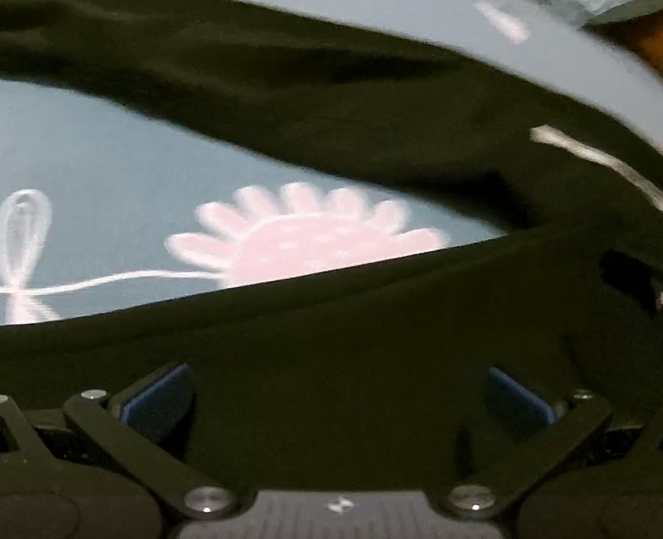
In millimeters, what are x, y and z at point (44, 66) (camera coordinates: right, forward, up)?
(-192, 233, 134)

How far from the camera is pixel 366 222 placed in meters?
0.240

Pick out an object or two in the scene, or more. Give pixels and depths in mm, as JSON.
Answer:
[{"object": "teal flowered bed sheet", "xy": [43, 179], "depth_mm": 197}, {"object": "black garment", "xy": [321, 106], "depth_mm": 282}, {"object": "white drawstring", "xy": [587, 151], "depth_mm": 340}]

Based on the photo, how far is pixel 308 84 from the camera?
0.293 metres

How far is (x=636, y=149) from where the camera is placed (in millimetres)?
369

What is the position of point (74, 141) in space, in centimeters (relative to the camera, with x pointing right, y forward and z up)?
(-14.5, 21.7, 7.1)

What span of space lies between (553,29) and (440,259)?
0.712m

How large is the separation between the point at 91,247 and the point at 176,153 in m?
0.076

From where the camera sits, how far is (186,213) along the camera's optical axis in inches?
8.27

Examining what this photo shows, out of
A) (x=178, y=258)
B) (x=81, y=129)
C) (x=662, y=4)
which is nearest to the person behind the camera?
(x=178, y=258)

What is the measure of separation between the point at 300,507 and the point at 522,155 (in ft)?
1.008

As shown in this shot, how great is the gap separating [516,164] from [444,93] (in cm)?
9.6

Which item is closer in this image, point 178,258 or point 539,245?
point 178,258

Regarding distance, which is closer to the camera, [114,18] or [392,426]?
[392,426]

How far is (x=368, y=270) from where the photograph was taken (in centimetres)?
20.1

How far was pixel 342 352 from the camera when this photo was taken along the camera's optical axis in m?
0.178

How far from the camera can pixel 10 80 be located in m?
0.234

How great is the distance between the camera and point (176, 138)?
9.44 inches
